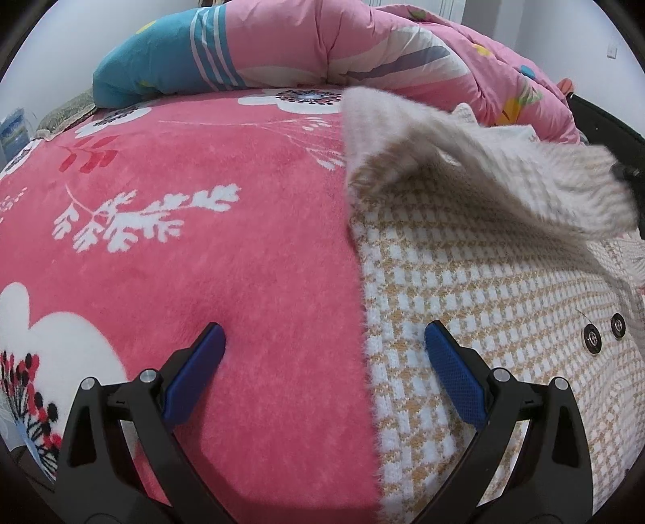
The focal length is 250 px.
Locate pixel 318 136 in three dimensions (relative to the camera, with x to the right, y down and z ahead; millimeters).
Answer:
(-7, -131, 249)

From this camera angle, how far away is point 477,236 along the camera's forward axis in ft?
0.46

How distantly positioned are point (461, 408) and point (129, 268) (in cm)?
17.2

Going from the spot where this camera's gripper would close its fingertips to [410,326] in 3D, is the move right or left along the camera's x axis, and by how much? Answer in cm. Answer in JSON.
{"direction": "right", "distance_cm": 3.9}

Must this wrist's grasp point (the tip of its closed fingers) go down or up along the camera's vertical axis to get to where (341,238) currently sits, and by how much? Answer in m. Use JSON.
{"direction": "up", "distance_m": 0.045}

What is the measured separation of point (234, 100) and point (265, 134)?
0.691ft

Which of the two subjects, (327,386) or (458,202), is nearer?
(327,386)

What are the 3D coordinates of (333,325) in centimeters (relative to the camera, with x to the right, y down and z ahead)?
(0.4, 3.0, 10.6)

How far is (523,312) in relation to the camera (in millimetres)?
114

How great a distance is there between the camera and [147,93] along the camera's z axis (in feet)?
1.23

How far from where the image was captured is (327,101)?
378 millimetres

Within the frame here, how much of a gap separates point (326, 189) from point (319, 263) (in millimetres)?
66

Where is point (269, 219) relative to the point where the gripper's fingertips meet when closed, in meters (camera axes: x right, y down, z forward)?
(-0.033, -0.057, 0.015)

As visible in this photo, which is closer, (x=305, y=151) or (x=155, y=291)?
(x=155, y=291)

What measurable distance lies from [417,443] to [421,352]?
0.131 feet

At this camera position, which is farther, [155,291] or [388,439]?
[155,291]

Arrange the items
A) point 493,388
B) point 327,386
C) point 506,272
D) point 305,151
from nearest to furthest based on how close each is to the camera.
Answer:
1. point 493,388
2. point 327,386
3. point 506,272
4. point 305,151

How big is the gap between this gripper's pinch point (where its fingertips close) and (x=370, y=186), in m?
0.08

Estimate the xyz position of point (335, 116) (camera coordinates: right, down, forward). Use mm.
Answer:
(16, -202, 316)

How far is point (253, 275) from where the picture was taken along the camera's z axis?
0.12 meters

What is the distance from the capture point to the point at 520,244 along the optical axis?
0.473ft

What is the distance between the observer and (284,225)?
14.3cm

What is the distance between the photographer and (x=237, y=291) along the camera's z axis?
0.367 ft

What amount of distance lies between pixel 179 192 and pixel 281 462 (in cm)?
17.7

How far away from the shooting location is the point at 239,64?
35.7cm

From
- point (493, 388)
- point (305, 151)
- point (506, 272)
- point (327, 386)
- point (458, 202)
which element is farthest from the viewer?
point (305, 151)

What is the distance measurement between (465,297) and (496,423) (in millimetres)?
82
